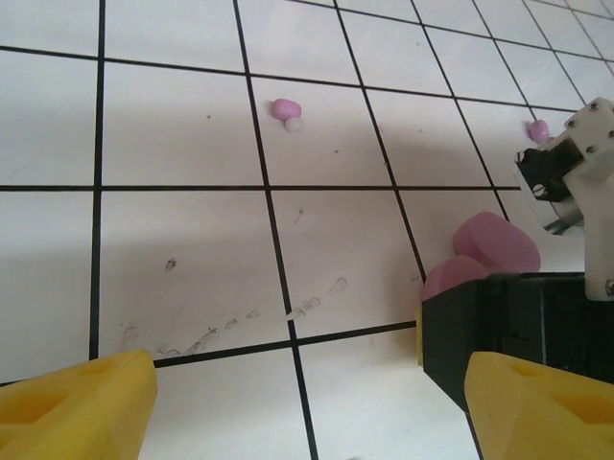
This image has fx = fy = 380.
Camera-to-spot at pixel 612,219 range? -> 13.8cm
Give me the depth of the spot at pixel 215,285. -> 21.1cm
The spot at pixel 392,180 is how far from the camera? -> 28.8cm
Can you tell how much farther the camera is from the spot at pixel 409,361 than from the spot at pixel 92,352? -> 4.9cm
How far off is the spot at pixel 392,180 from the spot at pixel 370,87? -> 9.5cm
What's the range from the camera to the spot at pixel 370,87? -> 32.7cm
What's the distance to the spot at pixel 30,262 from the camera position? -> 18.7cm
